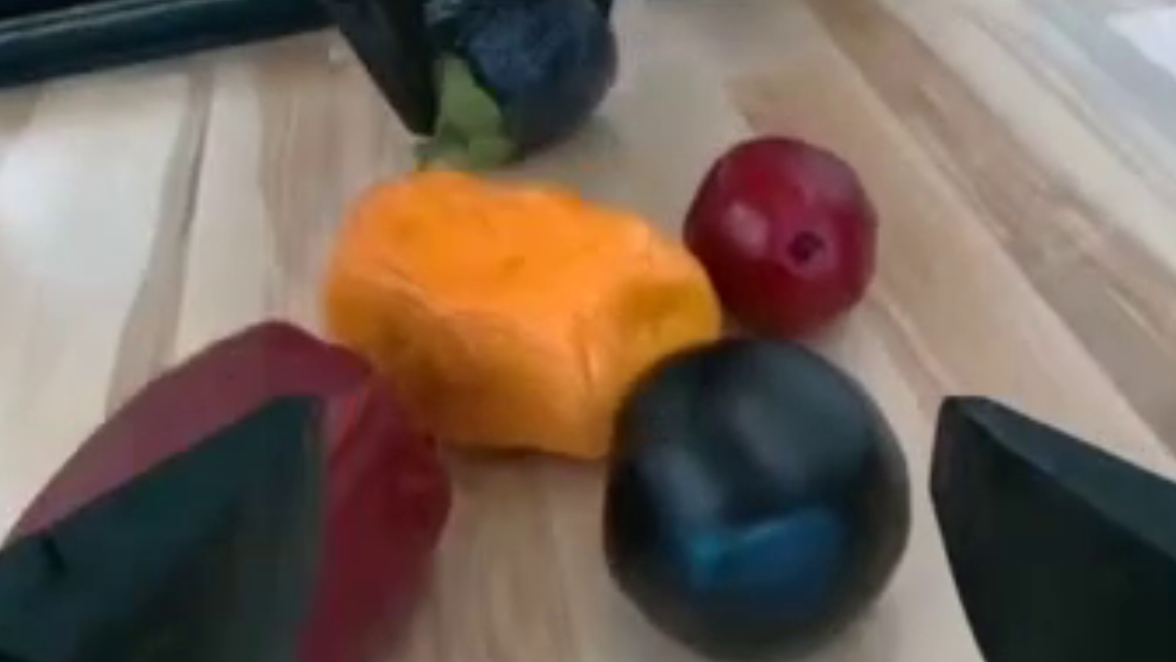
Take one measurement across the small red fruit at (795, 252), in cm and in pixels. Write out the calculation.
Real span ~ 4.7 cm
Edges: (736, 145), (833, 319)
Span in the image = sqrt((833 - 736)**2 + (319 - 145)**2) = 199 px
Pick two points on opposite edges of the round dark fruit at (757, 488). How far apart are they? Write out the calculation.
Real span ~ 5.5 cm
Edges: (757, 341), (757, 660)
Span in the image = 660 - 341 = 319 px
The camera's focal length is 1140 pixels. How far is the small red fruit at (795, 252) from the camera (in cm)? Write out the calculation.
Depth = focal length * real span / span in the image = 1140 * 4.7 / 199 = 26.9 cm
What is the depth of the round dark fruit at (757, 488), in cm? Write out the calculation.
Depth = focal length * real span / span in the image = 1140 * 5.5 / 319 = 19.7 cm
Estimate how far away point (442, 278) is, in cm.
23.8
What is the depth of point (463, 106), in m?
0.33
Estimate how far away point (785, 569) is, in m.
0.18
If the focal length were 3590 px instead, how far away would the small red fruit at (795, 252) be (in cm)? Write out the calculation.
Depth = focal length * real span / span in the image = 3590 * 4.7 / 199 = 84.8 cm
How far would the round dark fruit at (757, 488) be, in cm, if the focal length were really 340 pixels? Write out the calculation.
Depth = focal length * real span / span in the image = 340 * 5.5 / 319 = 5.9 cm
